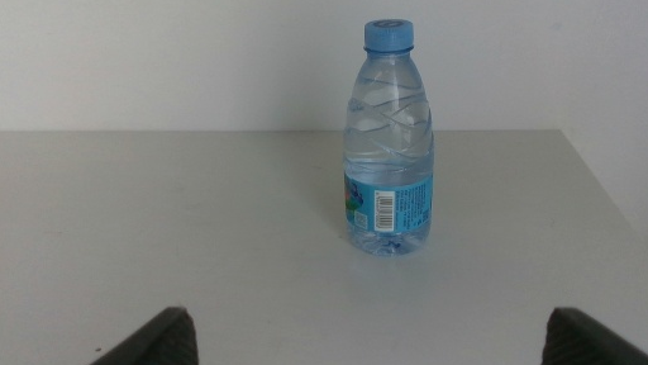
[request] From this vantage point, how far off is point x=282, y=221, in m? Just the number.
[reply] 0.472
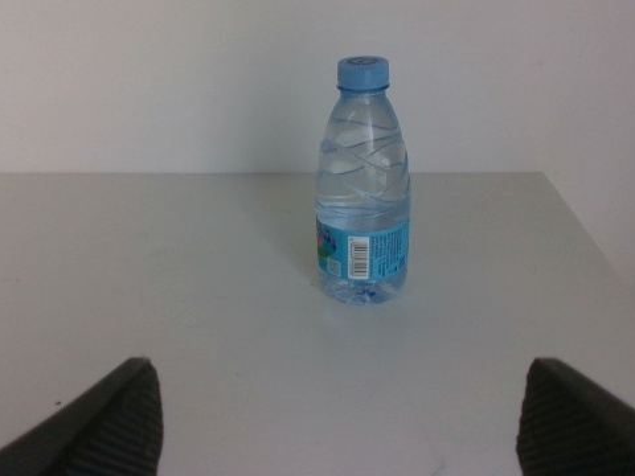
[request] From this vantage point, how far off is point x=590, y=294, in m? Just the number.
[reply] 0.428
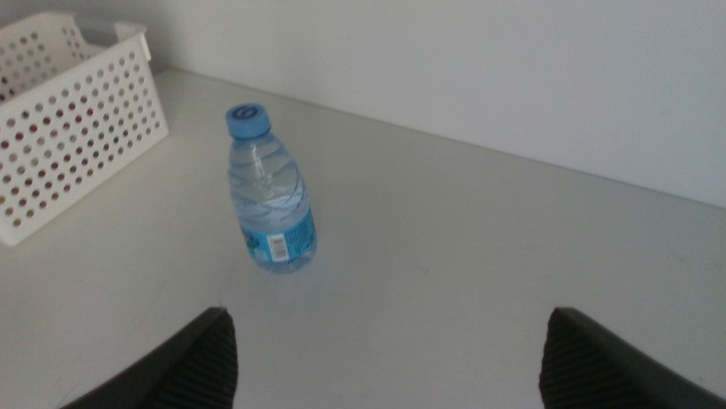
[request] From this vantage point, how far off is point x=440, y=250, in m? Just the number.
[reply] 0.489
